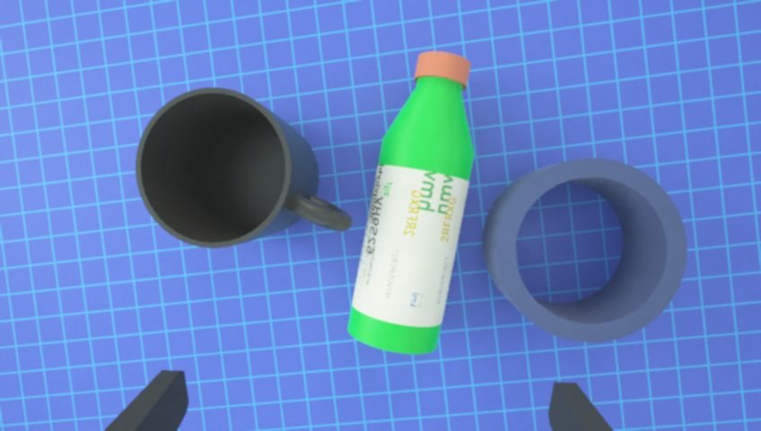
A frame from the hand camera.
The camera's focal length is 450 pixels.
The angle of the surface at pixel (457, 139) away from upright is 49°.
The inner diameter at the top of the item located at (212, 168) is 72 mm.
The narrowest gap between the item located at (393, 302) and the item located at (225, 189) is 9 mm.
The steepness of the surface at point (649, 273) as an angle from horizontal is 90°.
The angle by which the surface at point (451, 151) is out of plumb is 62°.
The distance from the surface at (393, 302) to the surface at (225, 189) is 134 mm.
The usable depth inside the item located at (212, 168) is 68 mm.
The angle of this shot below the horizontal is 86°.
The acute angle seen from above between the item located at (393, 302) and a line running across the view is 79°.
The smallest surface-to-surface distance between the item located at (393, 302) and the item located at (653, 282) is 18 mm.
